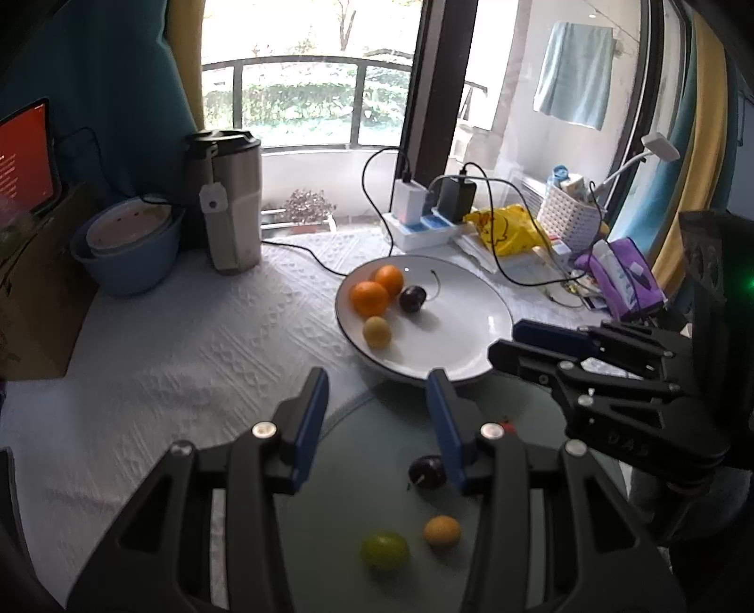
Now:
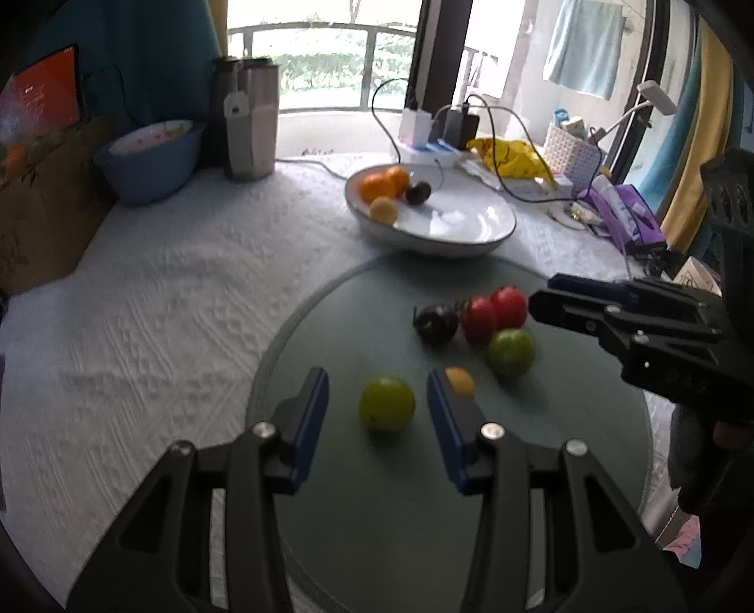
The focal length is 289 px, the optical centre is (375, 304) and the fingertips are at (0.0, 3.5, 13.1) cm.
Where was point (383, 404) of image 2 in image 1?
[382, 557]
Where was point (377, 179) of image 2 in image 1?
[369, 288]
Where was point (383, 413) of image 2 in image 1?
[382, 562]
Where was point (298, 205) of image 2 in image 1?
[287, 313]
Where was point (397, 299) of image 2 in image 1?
[393, 441]
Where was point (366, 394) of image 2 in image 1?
[367, 547]
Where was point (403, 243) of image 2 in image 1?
[398, 380]
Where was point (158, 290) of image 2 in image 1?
[157, 419]
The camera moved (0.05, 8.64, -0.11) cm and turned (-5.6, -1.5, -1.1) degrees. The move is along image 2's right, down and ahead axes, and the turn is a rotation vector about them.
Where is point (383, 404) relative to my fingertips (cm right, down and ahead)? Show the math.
In image 1: (382, 557)
Lens distortion: too large to triangulate
Depth ≈ 13.3 cm
Right of the camera ≈ 0.4 cm
Down from the camera ≈ 4.8 cm
From the fingertips = (right, down, depth) - fingertips = (0.4, 4.8, 13.3) - (0.0, 3.5, 13.1) = (0.4, 1.3, 0.2) cm
Would closing now pinch that exact spot? maybe
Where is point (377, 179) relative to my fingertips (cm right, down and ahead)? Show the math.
In image 1: (369, 288)
Lens distortion: too large to triangulate
Depth ≈ 27.5 cm
Right of the camera ≈ 0.3 cm
Down from the camera ≈ -12.7 cm
From the fingertips = (right, down, depth) - fingertips = (0.3, -12.7, 27.5) - (0.0, 3.5, 13.1) = (0.3, -16.2, 14.4) cm
Would closing now pinch that exact spot? no
